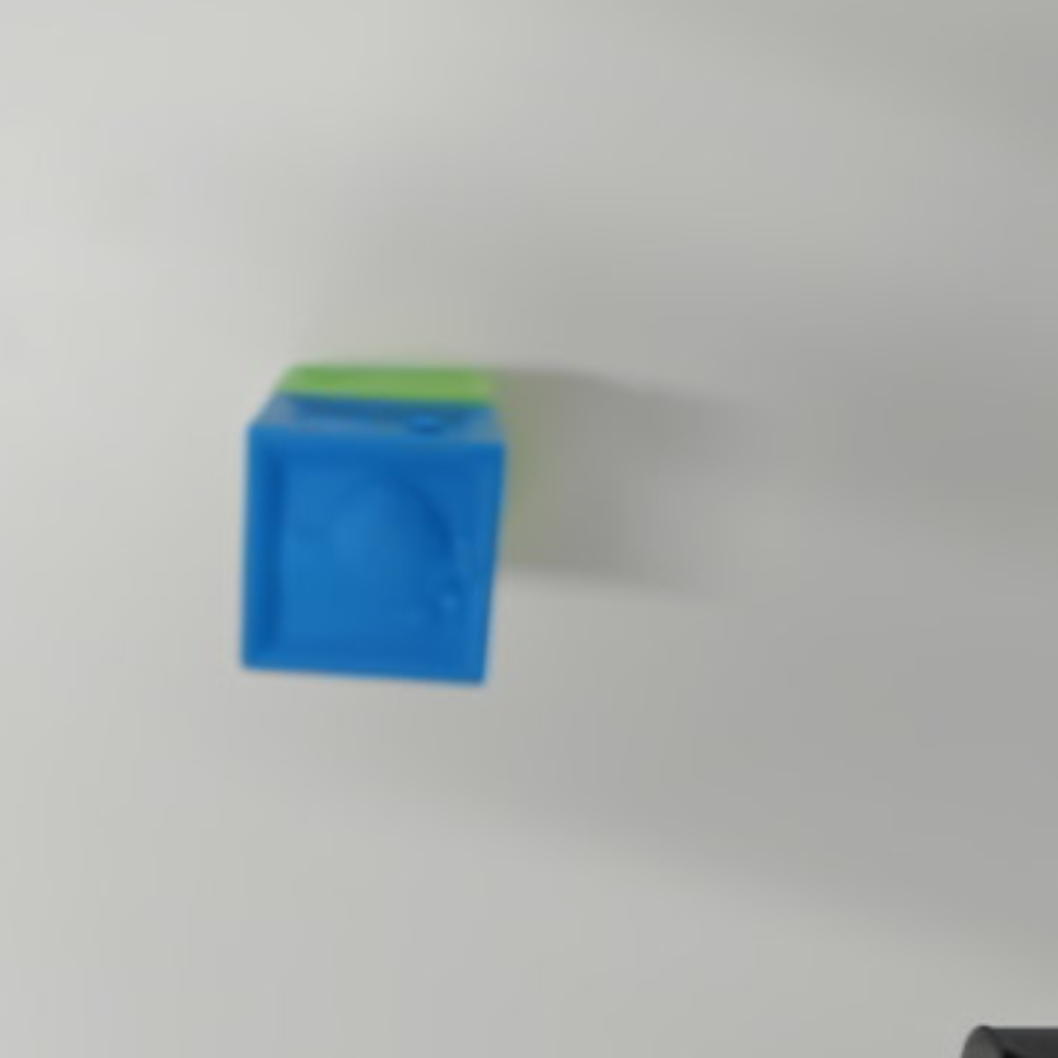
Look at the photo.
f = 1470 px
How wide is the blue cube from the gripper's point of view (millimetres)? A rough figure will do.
about 52 millimeters
